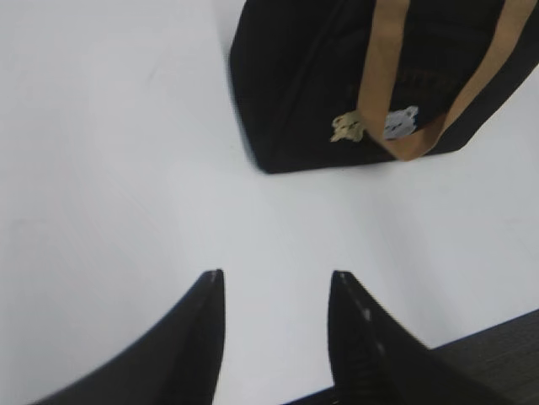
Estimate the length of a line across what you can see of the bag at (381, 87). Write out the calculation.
Real span ≈ 23.1 cm
Edges: (232, 87), (518, 87)
Span in the image = 518 - 232 = 286 px
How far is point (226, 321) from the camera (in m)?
0.297
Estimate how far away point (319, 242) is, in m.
0.334
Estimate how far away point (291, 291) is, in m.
0.313
